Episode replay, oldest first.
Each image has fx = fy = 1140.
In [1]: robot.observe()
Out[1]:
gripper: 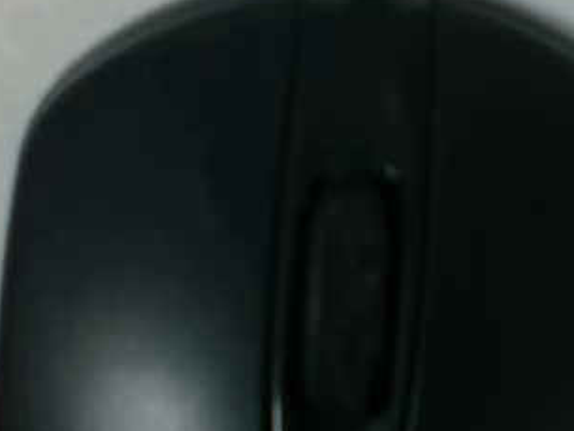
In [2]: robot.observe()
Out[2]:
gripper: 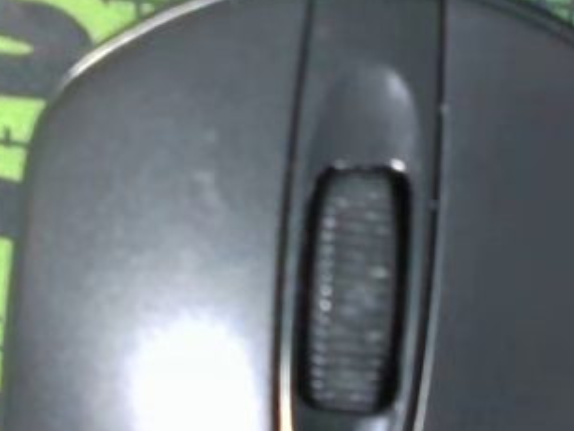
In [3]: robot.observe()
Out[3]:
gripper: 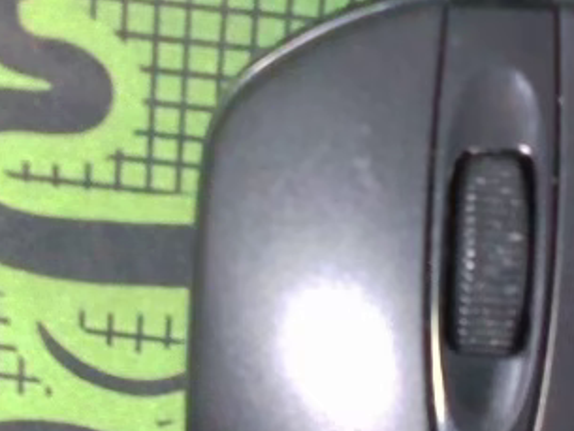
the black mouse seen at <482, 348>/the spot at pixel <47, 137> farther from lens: the spot at pixel <47, 137>
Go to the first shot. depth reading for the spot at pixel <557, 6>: 11.7 cm
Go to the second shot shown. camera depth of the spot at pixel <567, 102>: 9.1 cm
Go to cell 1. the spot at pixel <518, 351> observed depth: 9.5 cm
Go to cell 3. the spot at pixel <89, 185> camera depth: 13.8 cm
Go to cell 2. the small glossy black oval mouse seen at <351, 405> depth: 8.7 cm
